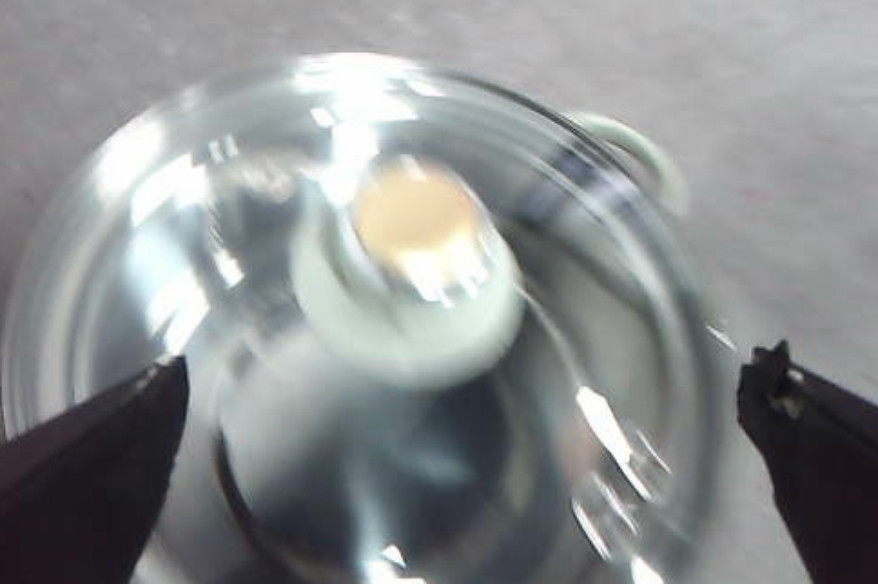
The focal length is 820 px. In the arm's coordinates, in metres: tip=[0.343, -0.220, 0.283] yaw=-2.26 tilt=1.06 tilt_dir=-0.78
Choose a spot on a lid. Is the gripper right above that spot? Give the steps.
Lid: at (222, 376)
Going straight down, the gripper lands: below the picture
Offset right in the picture ≈ -0.070 m
Offset up in the picture ≈ 0.103 m
Picture right, in the arm's axes = (cos(yaw), sin(yaw)) = (cos(-2.26), sin(-2.26)) = (-0.636, -0.772)
Picture up, in the arm's axes = (-sin(yaw), cos(yaw)) = (0.772, -0.636)
Move = offset right · picture right + offset up · picture up = -0.070 · (-0.636, -0.772) + 0.103 · (0.772, -0.636) = (0.124, -0.011) m
Goal = tip + move = (0.343, -0.220) + (0.124, -0.011) = (0.467, -0.231) m
Distance to move = √(0.124² + (-0.011)²) = 0.124 m
Lined up (within 0.02 m)? 0.124 ≥ 0.02, so no
